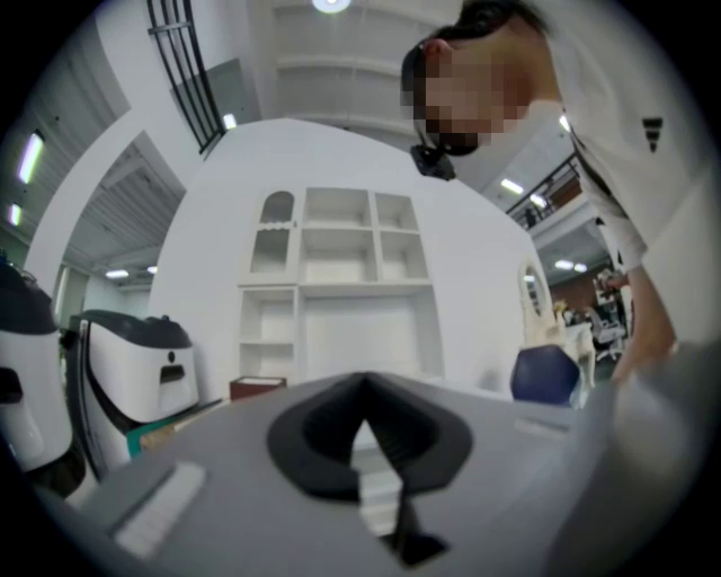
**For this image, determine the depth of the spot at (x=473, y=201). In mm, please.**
1513 millimeters

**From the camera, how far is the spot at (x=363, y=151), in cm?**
141.5 centimeters

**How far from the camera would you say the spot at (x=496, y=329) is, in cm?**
111.3 centimeters

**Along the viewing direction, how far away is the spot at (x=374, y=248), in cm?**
85.9 centimeters

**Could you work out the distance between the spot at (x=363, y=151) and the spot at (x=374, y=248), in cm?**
129.0 centimeters

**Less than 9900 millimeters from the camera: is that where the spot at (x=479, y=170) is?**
yep

